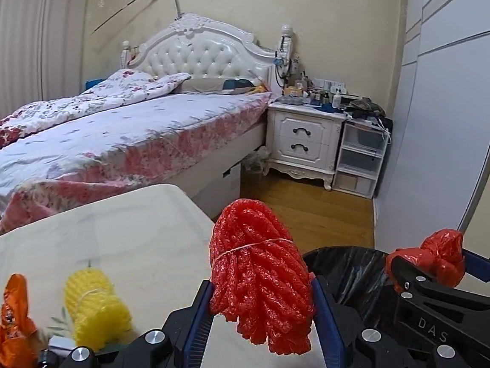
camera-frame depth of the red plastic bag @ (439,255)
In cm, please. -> 17.7 cm
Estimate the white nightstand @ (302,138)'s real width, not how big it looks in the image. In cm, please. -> 51.2 cm
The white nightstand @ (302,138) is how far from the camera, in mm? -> 1752 mm
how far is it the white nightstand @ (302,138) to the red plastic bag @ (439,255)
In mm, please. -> 1694 mm
